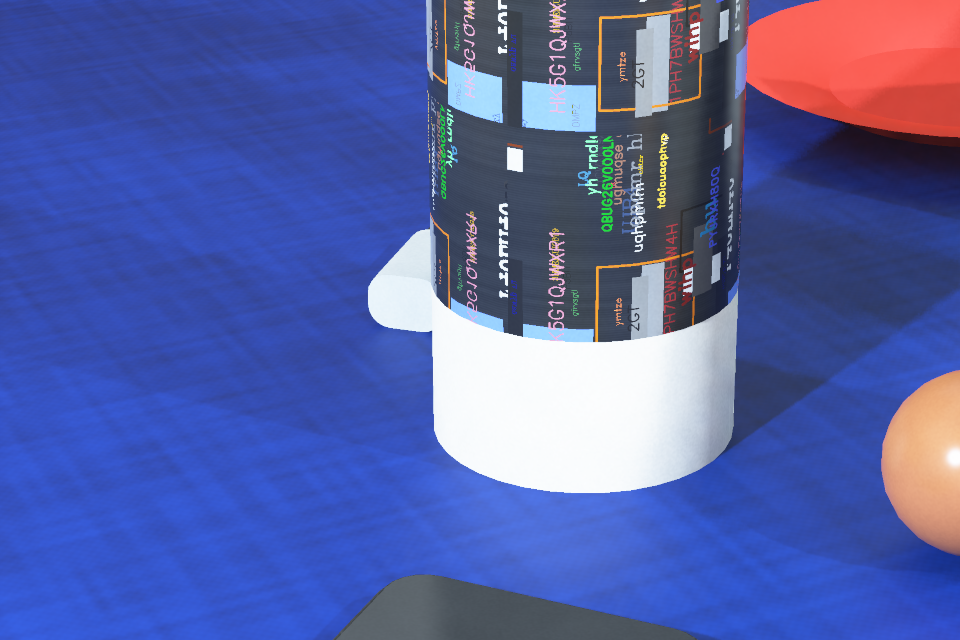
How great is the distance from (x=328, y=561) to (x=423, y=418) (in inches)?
2.97

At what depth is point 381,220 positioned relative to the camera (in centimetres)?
77.2

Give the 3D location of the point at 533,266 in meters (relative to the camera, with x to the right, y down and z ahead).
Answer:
(0.012, -0.012, 0.591)

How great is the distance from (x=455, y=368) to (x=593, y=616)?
95 millimetres

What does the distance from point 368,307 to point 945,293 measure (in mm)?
163

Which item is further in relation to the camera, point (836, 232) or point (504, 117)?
point (836, 232)

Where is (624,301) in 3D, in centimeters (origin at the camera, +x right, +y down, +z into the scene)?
(3.4, -0.4, 59.3)

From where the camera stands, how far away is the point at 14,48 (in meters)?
0.926

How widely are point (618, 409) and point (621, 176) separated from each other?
59mm

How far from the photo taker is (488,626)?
1.778 ft

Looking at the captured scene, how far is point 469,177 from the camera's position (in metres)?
0.593

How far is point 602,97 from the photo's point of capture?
1.875 feet

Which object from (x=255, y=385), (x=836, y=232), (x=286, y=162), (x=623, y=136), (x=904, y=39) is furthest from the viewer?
(x=904, y=39)

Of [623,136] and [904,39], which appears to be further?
[904,39]

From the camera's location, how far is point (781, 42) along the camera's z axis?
2.911 feet

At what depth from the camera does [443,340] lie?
2.040 feet

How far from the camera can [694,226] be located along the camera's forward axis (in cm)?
59.4

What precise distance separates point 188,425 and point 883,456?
0.180 metres

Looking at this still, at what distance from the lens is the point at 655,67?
1.875 feet

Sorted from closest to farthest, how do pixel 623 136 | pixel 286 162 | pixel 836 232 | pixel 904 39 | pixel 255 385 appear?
pixel 623 136, pixel 255 385, pixel 836 232, pixel 286 162, pixel 904 39

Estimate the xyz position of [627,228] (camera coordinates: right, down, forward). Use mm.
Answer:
(34, -21, 586)

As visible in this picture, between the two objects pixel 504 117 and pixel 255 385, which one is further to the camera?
pixel 255 385

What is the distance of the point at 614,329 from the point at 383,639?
10.2 centimetres
